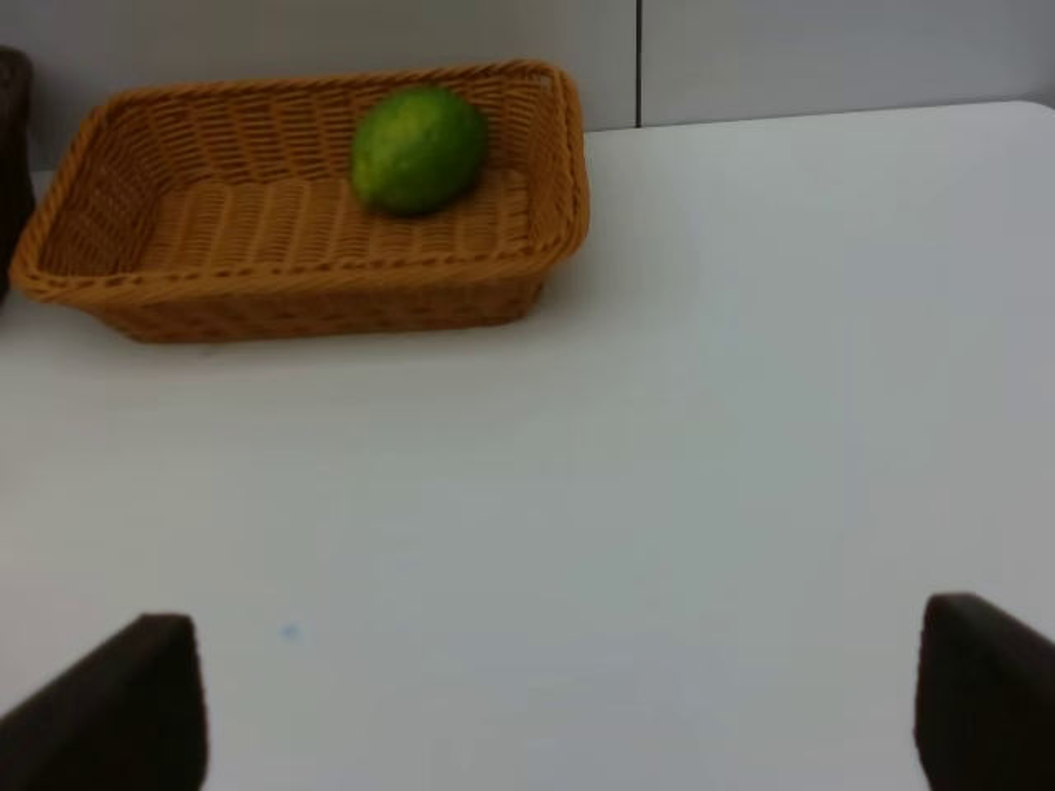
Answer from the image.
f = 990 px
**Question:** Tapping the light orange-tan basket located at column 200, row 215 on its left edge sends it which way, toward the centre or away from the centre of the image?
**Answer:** toward the centre

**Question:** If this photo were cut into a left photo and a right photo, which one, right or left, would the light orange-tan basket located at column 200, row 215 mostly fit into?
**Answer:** left

